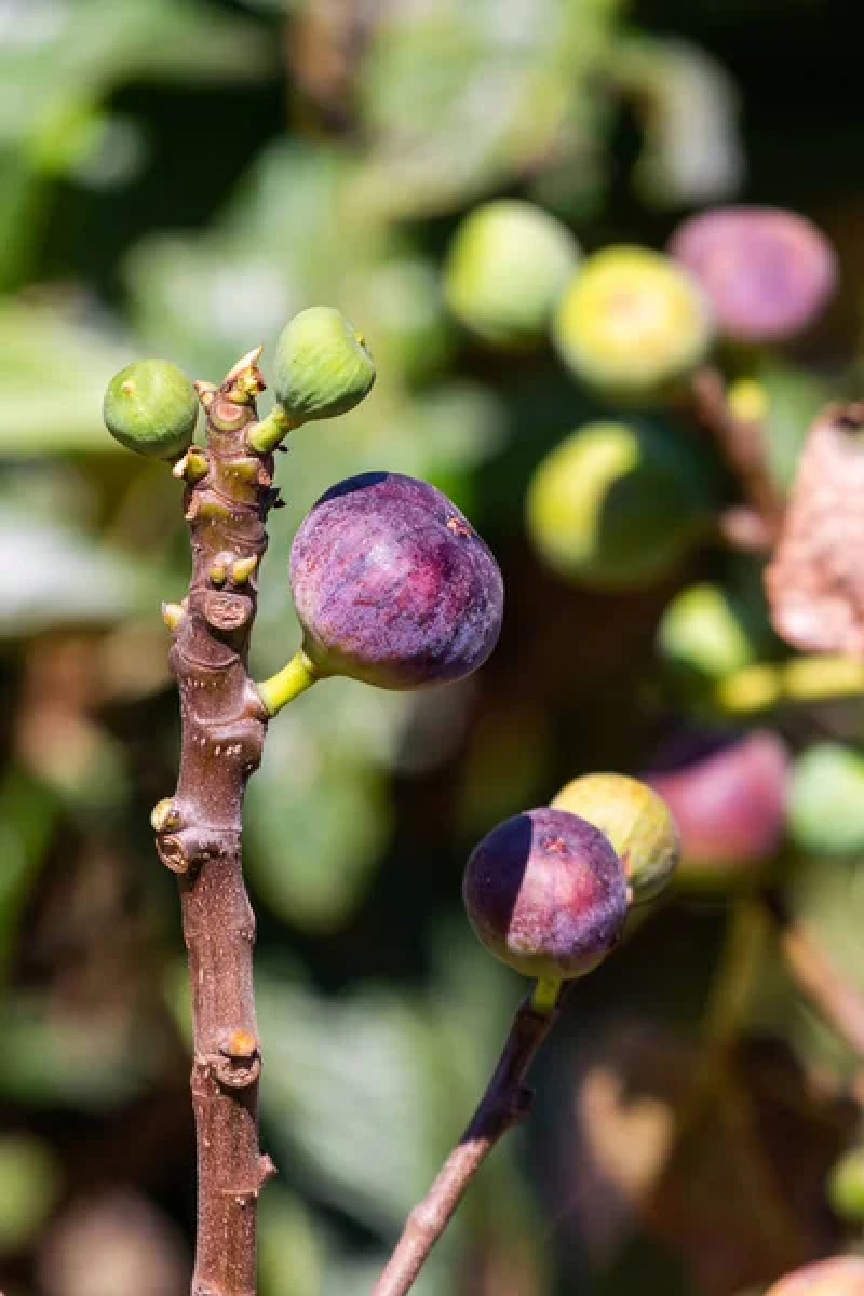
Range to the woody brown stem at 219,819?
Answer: About 0.568 m
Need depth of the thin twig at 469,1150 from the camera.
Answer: About 0.621 m
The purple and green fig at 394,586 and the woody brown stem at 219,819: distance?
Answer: About 0.062 m
